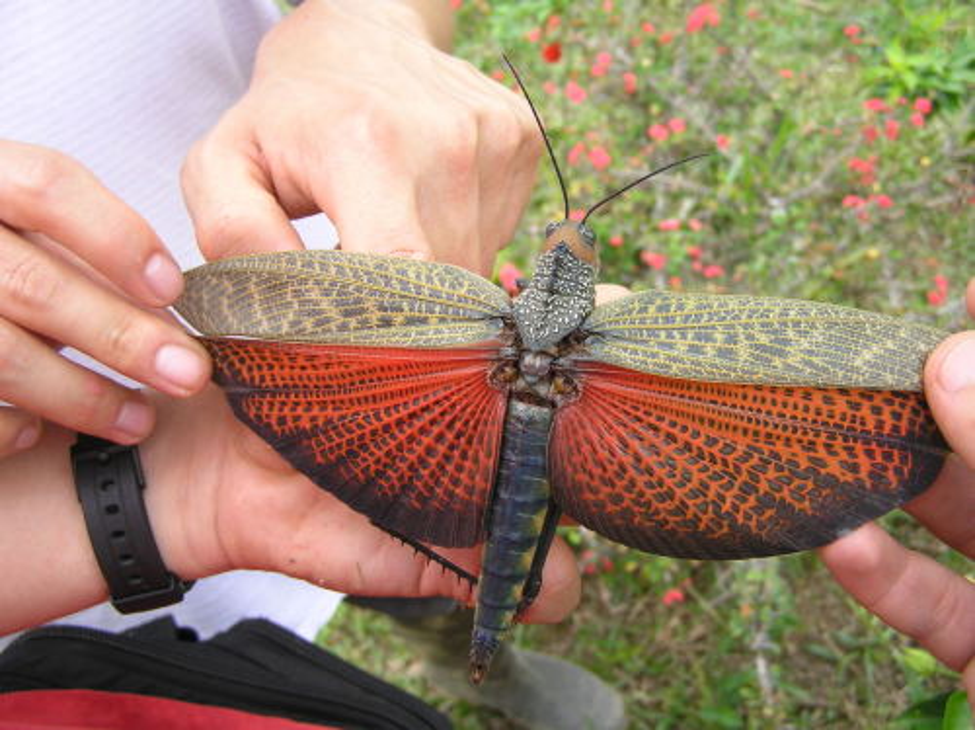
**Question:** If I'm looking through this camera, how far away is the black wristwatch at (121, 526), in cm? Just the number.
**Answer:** 34.3

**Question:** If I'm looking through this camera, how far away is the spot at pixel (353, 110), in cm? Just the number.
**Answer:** 35.1

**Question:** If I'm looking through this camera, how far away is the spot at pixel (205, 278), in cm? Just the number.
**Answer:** 31.4

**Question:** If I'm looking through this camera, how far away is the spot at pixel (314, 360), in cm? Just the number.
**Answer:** 31.5

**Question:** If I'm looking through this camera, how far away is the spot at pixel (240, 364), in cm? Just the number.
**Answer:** 31.9

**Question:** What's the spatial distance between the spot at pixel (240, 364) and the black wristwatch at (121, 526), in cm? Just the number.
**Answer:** 7.2

